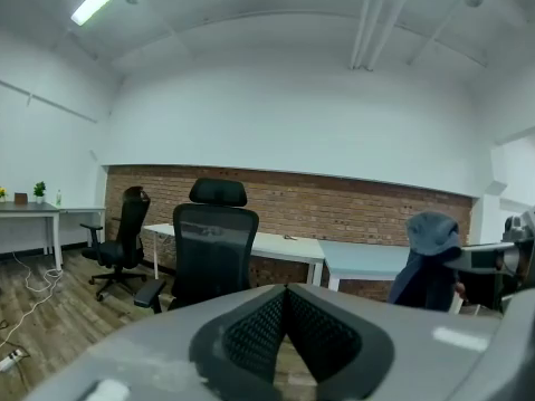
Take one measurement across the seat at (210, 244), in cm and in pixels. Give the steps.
True size ~ 43.9 cm
Endpoints: (175, 243), (250, 246)
Size in the image = sqrt((250 - 175)**2 + (246 - 243)**2) = 75 px
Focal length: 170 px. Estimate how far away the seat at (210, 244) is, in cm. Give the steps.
Distance from the camera = focal length * true size / size in the image = 170 * 43.9 / 75 = 99.5 cm
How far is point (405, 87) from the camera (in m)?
1.42
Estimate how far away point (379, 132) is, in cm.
147.1
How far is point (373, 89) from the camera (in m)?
1.47
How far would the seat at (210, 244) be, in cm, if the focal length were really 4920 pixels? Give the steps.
Distance from the camera = focal length * true size / size in the image = 4920 * 43.9 / 75 = 2879.8 cm
